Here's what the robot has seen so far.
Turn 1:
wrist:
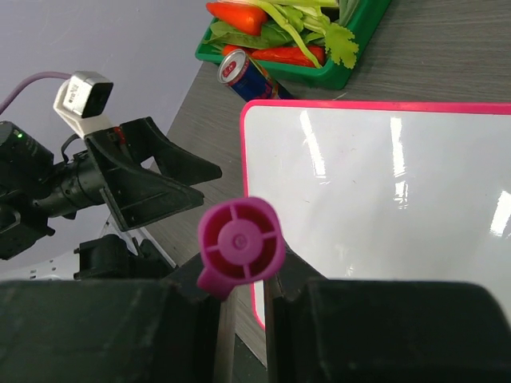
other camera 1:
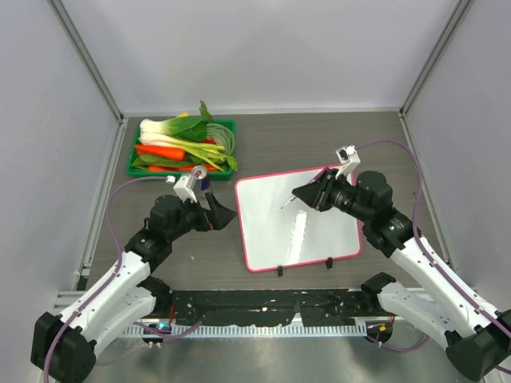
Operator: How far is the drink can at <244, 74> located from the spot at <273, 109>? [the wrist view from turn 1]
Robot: 15.7 cm
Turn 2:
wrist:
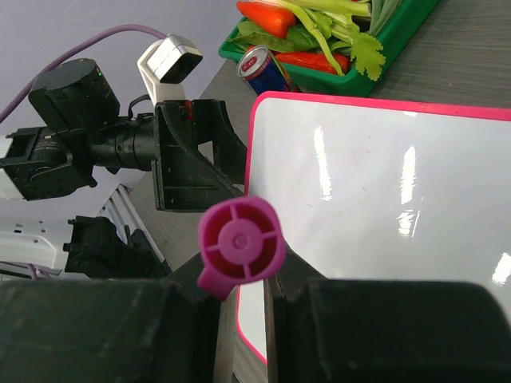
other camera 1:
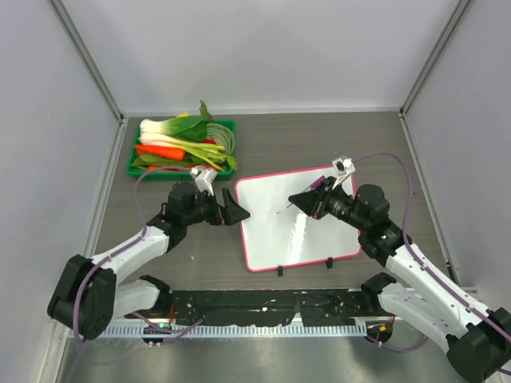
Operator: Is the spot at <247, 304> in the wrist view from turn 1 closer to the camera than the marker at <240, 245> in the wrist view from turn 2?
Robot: no
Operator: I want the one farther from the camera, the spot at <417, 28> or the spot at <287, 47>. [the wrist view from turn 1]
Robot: the spot at <287, 47>
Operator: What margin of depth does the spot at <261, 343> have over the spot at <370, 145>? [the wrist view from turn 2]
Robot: 12.5 cm
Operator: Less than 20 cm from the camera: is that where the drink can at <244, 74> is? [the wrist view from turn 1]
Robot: no
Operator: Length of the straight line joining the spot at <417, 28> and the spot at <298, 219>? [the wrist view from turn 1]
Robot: 31.5 cm
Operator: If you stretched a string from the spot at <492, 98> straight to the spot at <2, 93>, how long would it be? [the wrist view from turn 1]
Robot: 78.3 cm
